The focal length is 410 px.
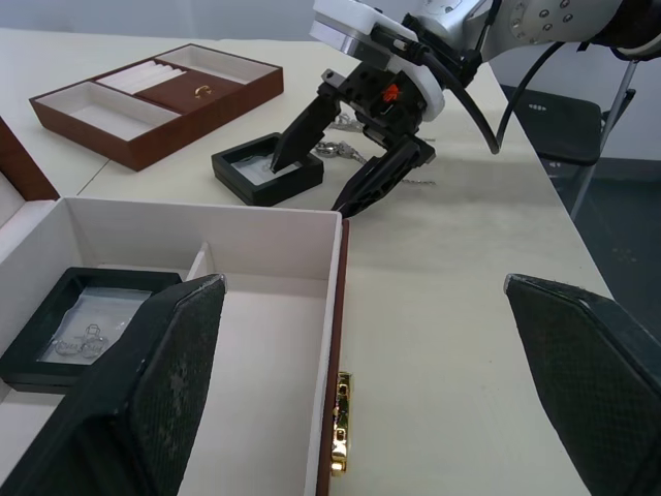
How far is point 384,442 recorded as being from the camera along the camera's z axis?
0.187 m

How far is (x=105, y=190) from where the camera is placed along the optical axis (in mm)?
338

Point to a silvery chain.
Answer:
[341, 152]

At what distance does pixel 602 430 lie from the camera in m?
0.067

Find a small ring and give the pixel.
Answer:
(198, 92)

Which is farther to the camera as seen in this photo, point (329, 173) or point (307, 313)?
point (329, 173)

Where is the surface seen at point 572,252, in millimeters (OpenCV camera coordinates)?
(167, 7, 282)

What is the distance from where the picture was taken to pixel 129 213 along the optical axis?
235 millimetres

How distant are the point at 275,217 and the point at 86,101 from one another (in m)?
0.346

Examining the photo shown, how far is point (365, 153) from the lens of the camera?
37.9 centimetres

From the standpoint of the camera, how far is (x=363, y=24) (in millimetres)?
217

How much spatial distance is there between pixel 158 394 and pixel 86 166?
0.370 meters

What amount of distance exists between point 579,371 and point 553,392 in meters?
0.012

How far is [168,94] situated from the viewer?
0.409 metres

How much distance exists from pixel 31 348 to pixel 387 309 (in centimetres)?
18.9

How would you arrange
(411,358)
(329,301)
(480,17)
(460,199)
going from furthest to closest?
1. (460,199)
2. (480,17)
3. (411,358)
4. (329,301)

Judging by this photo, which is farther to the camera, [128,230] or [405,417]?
[128,230]

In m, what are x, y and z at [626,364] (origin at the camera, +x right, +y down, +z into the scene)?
(0.045, 0.018, 0.061)

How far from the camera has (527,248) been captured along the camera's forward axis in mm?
286
